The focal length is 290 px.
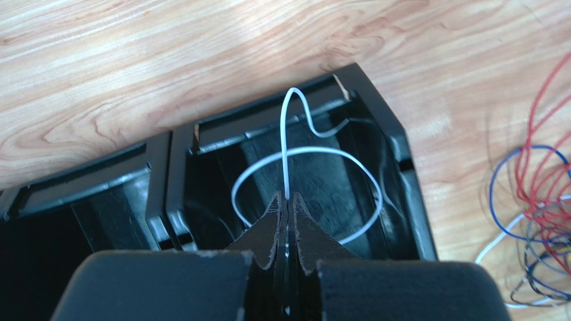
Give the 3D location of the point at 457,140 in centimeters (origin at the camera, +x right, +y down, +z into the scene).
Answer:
(12.4, -1.7, 21.3)

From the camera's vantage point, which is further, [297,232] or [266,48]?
[266,48]

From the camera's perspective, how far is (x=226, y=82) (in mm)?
203

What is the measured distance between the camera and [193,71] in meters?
0.201

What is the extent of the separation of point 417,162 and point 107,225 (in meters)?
0.244

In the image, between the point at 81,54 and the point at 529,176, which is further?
the point at 529,176

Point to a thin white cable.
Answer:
[283, 133]

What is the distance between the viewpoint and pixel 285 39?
197mm

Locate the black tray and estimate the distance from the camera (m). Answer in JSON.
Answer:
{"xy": [375, 93], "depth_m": 0.152}

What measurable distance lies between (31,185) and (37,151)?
4.1 centimetres

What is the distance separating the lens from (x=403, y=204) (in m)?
0.140

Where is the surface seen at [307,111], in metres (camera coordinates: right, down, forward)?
(0.010, -0.029, 0.161)

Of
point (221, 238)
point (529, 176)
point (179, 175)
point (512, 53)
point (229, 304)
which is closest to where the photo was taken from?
point (229, 304)

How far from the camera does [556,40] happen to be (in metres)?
0.197

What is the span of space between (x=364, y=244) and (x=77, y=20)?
0.258 metres

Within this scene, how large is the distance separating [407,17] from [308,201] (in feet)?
0.474

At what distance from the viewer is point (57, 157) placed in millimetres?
214

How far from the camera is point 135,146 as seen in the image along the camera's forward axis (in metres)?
0.177

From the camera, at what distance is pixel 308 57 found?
0.654ft
